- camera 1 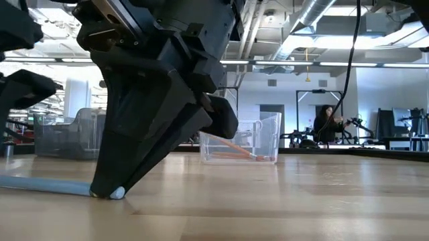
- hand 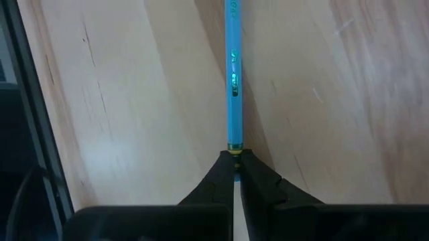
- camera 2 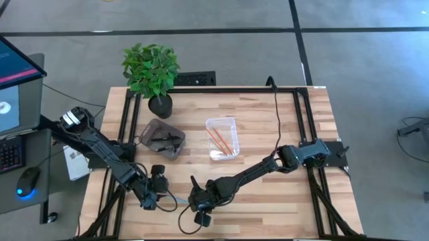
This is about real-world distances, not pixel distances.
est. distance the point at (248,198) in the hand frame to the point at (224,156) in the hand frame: 1.9 cm.
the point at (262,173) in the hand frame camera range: 7.7 cm.
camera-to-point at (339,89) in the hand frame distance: 7.5 cm.
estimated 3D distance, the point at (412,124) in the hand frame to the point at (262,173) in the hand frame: 5.1 cm.
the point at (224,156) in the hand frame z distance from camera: 9.0 cm.
